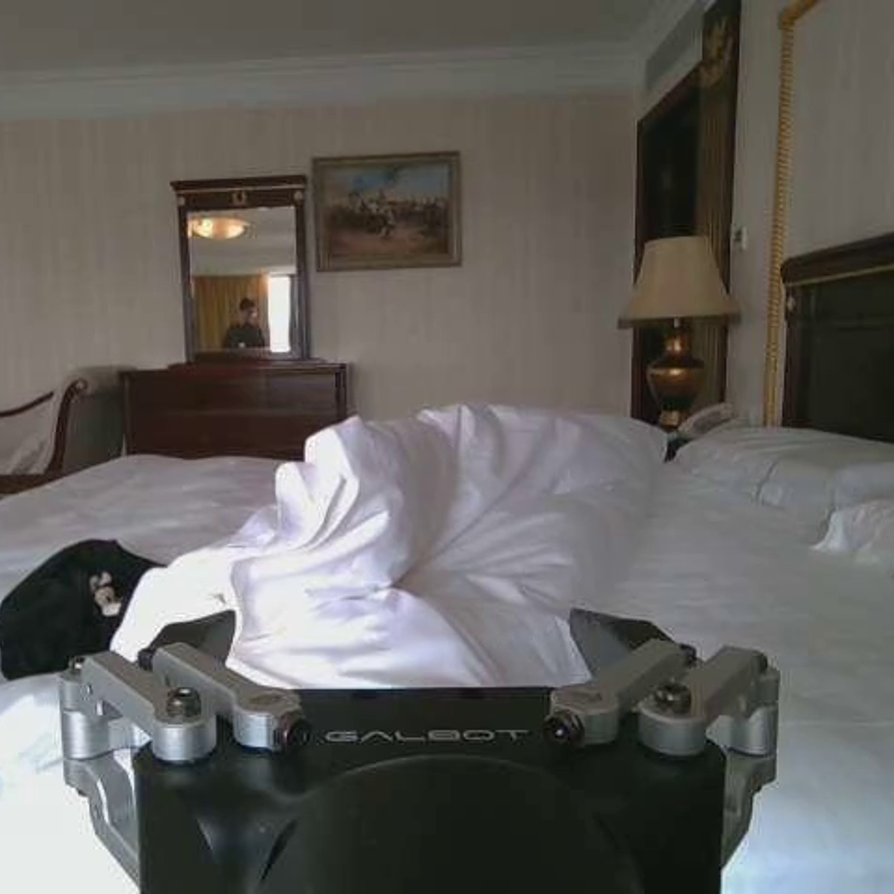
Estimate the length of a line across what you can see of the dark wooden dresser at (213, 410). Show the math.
Real span ≈ 112.7 cm
Endpoints: (125, 410), (347, 410)
Span in pixels = 347 − 125 = 222 px
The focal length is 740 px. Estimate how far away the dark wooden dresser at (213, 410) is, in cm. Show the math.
Distance from the camera = focal length × real span ÷ span in pixels = 740 × 112.7 ÷ 222 = 375.7 cm
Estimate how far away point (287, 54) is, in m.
3.807
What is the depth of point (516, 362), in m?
4.070
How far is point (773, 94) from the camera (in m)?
2.444
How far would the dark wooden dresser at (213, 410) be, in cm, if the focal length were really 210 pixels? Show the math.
Distance from the camera = focal length × real span ÷ span in pixels = 210 × 112.7 ÷ 222 = 106.6 cm
